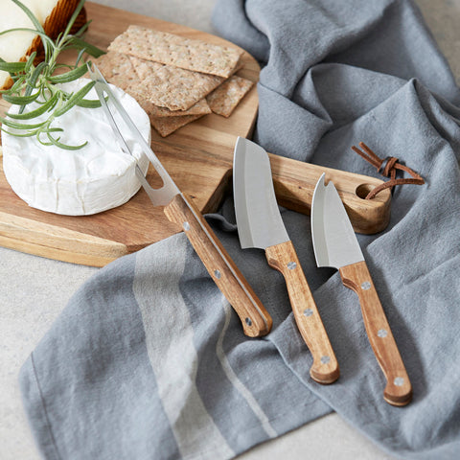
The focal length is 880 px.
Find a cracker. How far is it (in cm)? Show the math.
Pixel: (177, 51)
Opposite edges: (115, 38), (237, 63)
Span in pixels = sqrt((237 - 115)^2 + (63 - 38)^2) = 125 px
Actual span: about 9.2 cm
Depth = focal length * actual span / span in pixels = 880 * 9.2 / 125 = 64.8 cm
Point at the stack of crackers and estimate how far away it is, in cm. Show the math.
Pixel: (173, 76)
Opposite edges: (101, 57), (244, 93)
Span in pixels = sqrt((244 - 101)^2 + (93 - 57)^2) = 147 px
Actual span: about 10.8 cm
Depth = focal length * actual span / span in pixels = 880 * 10.8 / 147 = 64.7 cm
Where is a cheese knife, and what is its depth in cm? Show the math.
Pixel: (188, 220)
Opposite edges: (88, 65), (264, 333)
Span in pixels = sqrt((264 - 88)^2 + (333 - 65)^2) = 321 px
Actual span: about 19.7 cm
Depth = focal length * actual span / span in pixels = 880 * 19.7 / 321 = 54.0 cm
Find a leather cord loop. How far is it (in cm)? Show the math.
Pixel: (386, 170)
Opposite edges: (352, 149), (422, 184)
Span in pixels = sqrt((422 - 352)^2 + (184 - 149)^2) = 78 px
Actual span: about 5.5 cm
Depth = focal length * actual span / span in pixels = 880 * 5.5 / 78 = 62.1 cm
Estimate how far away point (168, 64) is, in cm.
63.8
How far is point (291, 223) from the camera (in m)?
0.598
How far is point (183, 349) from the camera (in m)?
0.522
